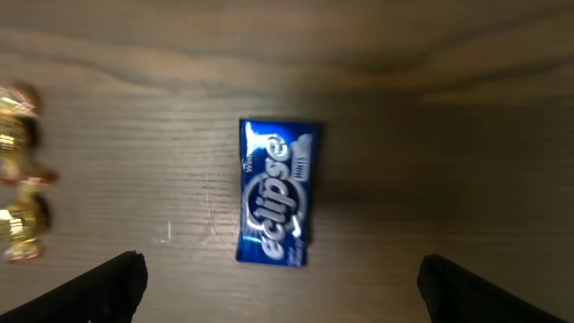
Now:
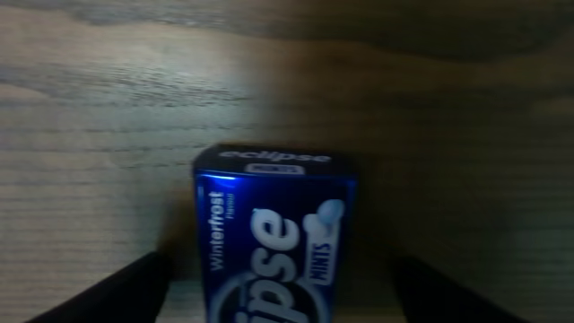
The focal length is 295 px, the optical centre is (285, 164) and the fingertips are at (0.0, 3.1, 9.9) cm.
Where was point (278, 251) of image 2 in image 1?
[279, 161]
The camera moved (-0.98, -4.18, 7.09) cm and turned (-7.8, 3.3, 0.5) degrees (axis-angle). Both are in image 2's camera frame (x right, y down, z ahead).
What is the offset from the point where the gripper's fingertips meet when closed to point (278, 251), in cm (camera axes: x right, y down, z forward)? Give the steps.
In image 1: (279, 161)
Lens distortion: small
Without the rotation = (279, 161) rotated by (7.8, -3.3, -0.5) degrees = (262, 121)
Disparity in y = 121 - 251 = -130 px
Pixels from centre = 121 - 164 = -43 px
Depth = (focal length * move down - pixels from centre * move ahead) / disparity = (295 * (-4.18) - (-43) * 7.09) / (-130) = (-1233.1 - (-304.87)) / (-130) = -928.23 / (-130) = 7.1 cm
Right of the camera = (x - centre x) * depth / focal length = (278 - 285) * 7.1 / 295 = -0.2 cm
Down from the camera = (y - centre y) * depth / focal length = (251 - 164) * 7.1 / 295 = 2.1 cm
Offset = (right, down, depth) - fingertips = (-0.2, 2.1, 7.1) - (0.0, 3.1, 9.9) = (-0.2, -1.0, -2.8) cm
If I closed now, would that point be between the fingertips? no
